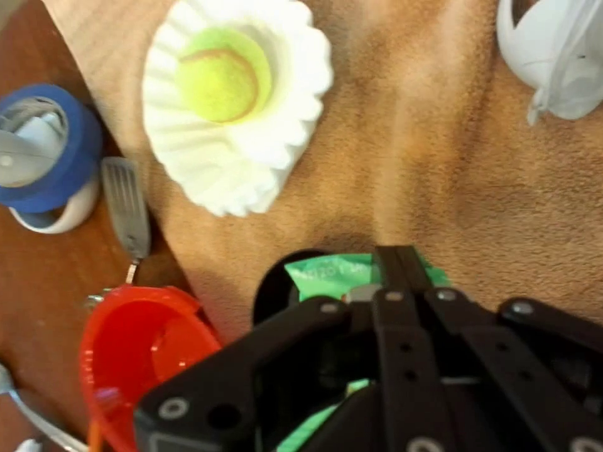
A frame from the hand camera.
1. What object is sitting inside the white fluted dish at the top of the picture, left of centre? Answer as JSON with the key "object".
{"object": "tennis ball"}
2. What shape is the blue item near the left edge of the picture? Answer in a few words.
A round ring
3. Let me know the depth of the spot at (411, 145). Give it in inches.
11.6
4. What's the range from the camera to the white bowl near (241, 159), in inches?
13.7
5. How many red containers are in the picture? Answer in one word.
One
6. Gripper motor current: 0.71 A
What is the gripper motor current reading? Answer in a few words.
0.71 A
7. How far away does the yellow-green tennis ball near (225, 75) sit from the point where this was shot, in inches?
11.7
